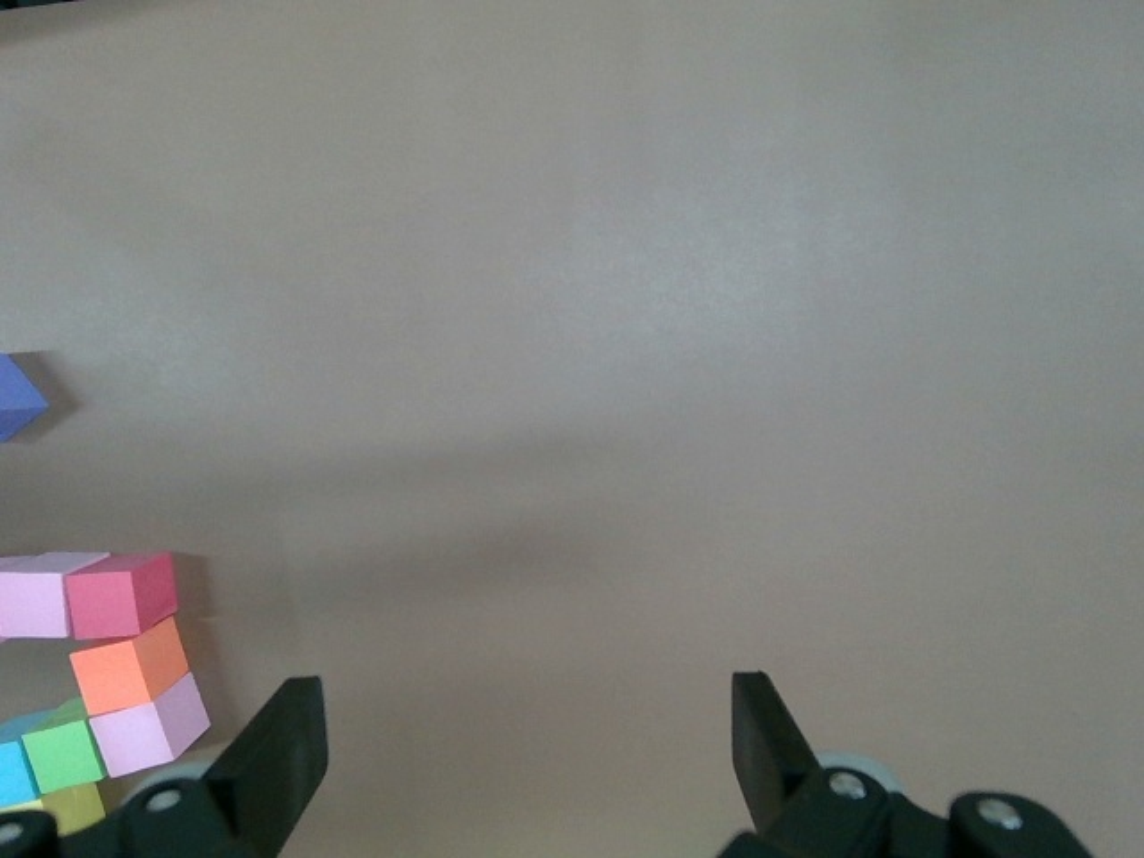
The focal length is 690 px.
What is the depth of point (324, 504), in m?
0.649
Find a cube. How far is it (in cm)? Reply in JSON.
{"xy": [117, 597], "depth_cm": 60.2}
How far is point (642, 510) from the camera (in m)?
0.639
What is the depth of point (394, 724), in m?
0.673
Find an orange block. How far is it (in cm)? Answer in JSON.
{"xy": [120, 674], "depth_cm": 61.2}
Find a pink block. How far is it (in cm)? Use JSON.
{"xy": [140, 737], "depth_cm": 61.9}
